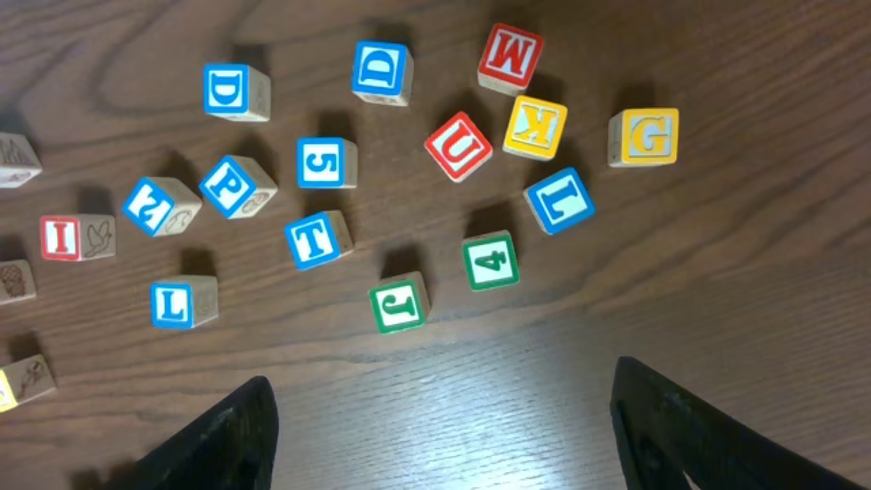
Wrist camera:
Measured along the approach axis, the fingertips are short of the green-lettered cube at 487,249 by 16.6cm.
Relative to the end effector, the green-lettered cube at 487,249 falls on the right.
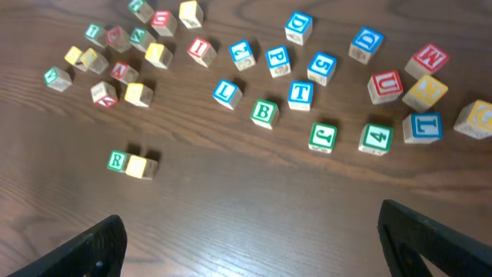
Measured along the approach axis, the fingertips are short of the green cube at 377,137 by 20.3cm.
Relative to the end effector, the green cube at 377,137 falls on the right.
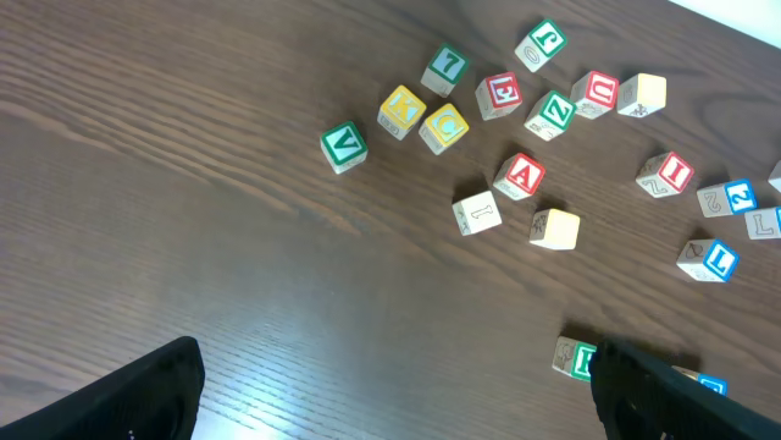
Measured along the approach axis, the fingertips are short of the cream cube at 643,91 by 32.3cm.
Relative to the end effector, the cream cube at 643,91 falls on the right.
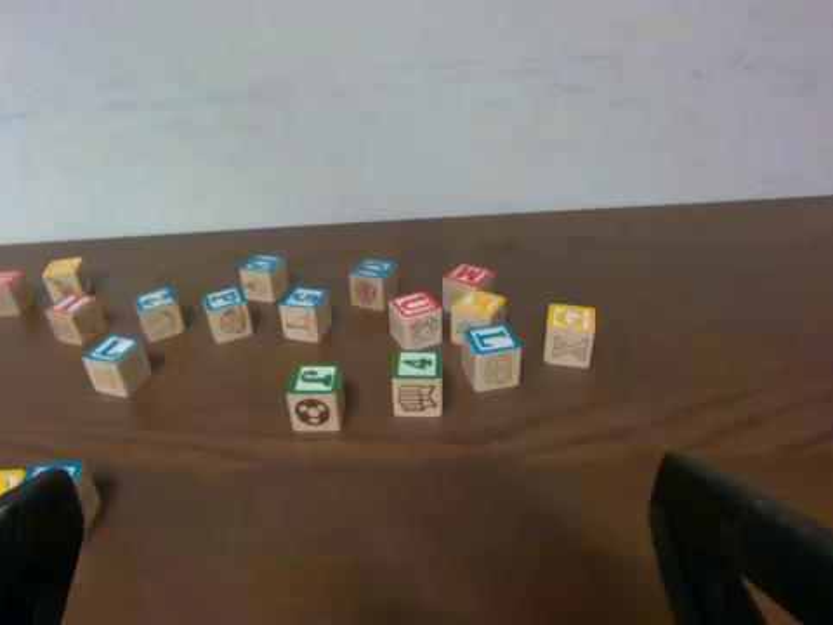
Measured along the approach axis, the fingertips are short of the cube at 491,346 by 24.5cm.
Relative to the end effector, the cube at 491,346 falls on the right.
